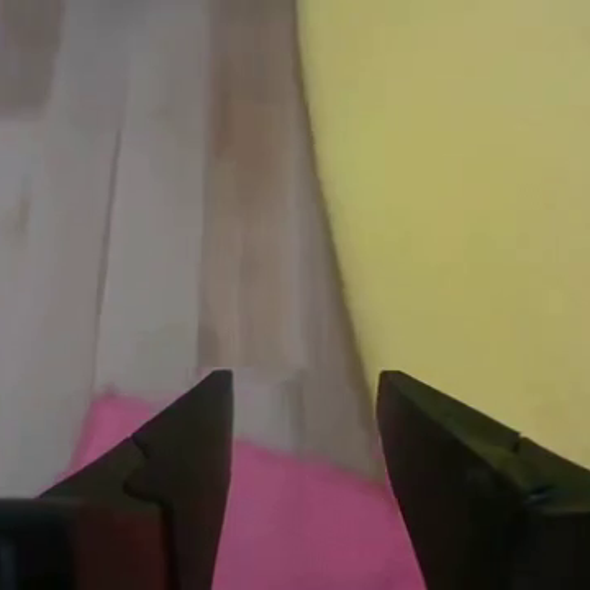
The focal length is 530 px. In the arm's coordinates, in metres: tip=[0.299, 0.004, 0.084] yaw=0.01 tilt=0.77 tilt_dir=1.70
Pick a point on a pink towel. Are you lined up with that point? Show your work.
Pink towel: at (313, 535)
Spot straight below the gripper: (314, 451)
Gap right in the picture ≈ -0.001 m
Gap up in the picture ≈ -0.028 m
Picture right, in the arm's axes = (cos(yaw), sin(yaw)) = (cos(0.01), sin(0.01)) = (1.000, 0.010)
Picture up, in the arm's axes = (-sin(yaw), cos(yaw)) = (-0.010, 1.000)
Move = gap right × picture right + gap up × picture up = -0.001 × (1.000, 0.010) + (-0.028) × (-0.010, 1.000) = (-0.001, -0.028) m
Goal = tip + move = (0.299, 0.004) + (-0.001, -0.028) = (0.298, -0.024) m
Distance to move = √((-0.001)² + (-0.028)²) = 0.028 m
Lined up (within 0.02 m)? 0.028 ≥ 0.02, so no
